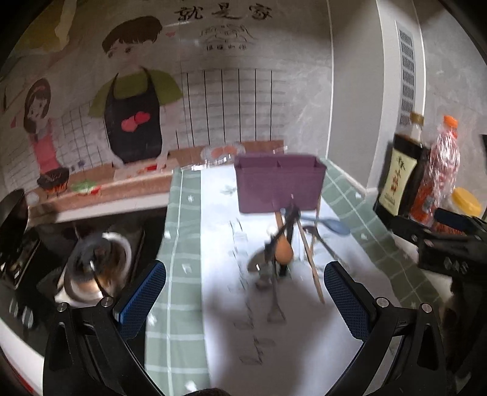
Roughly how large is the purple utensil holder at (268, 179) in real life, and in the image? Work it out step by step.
Physical span ≈ 17.7 cm
Edges: (236, 183), (323, 181)
Apparent span = √((323 − 236)² + (183 − 181)²) = 87 px
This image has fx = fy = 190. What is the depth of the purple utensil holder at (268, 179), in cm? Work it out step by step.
Distance from the camera = focal length × physical span / apparent span = 190 × 17.7 / 87 = 38.7 cm
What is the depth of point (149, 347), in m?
0.167
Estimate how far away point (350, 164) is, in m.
0.424
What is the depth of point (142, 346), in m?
0.167
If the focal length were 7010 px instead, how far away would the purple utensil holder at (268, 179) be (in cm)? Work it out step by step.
Distance from the camera = focal length × physical span / apparent span = 7010 × 17.7 / 87 = 1426.2 cm
